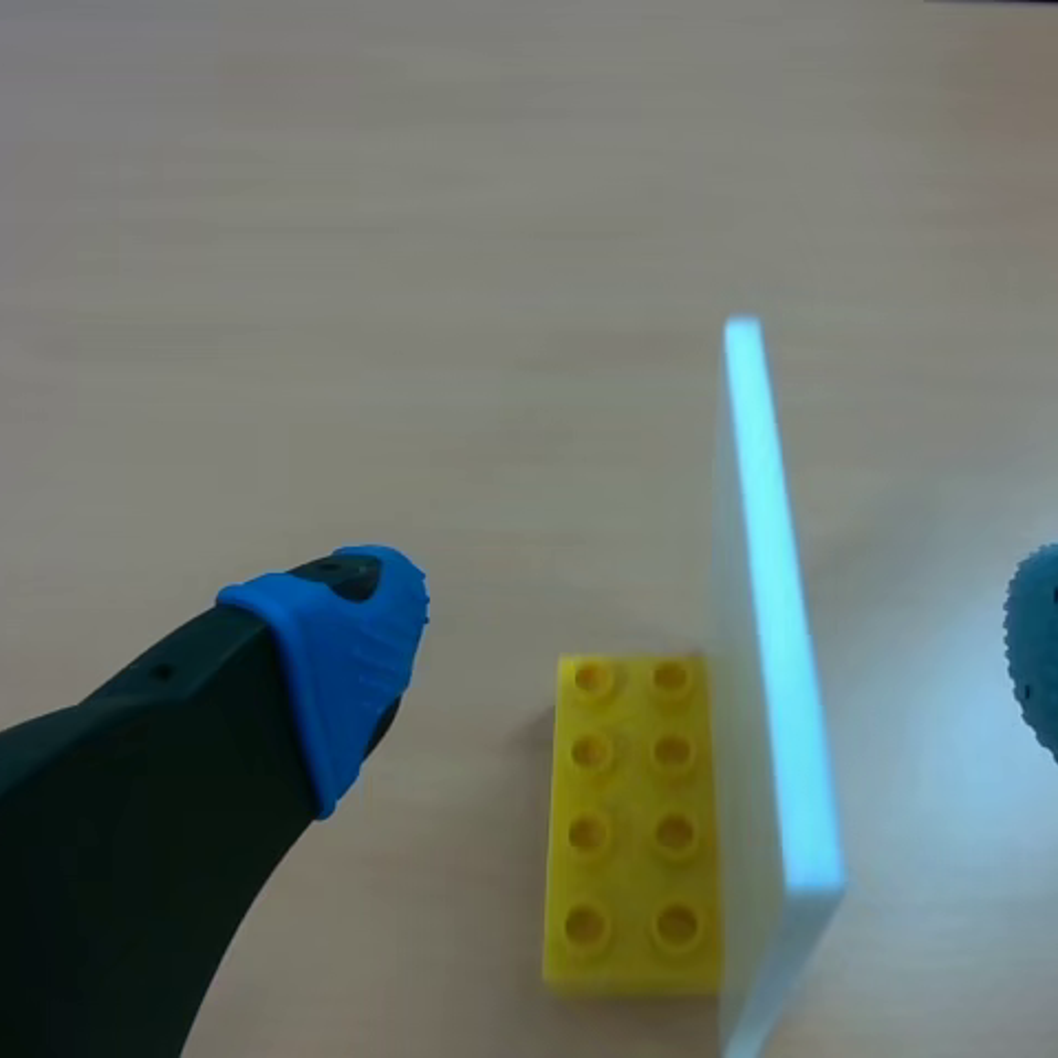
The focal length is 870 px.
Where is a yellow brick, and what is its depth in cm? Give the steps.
Pixel: (633, 847)
Edge pixels: (632, 657), (632, 992)
Apparent span = 992 - 657 = 335 px
Actual span ≈ 6.3 cm
Distance = focal length * actual span / apparent span = 870 * 6.3 / 335 = 16.4 cm
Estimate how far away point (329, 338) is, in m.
0.27
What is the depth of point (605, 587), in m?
0.21
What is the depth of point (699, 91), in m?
0.35
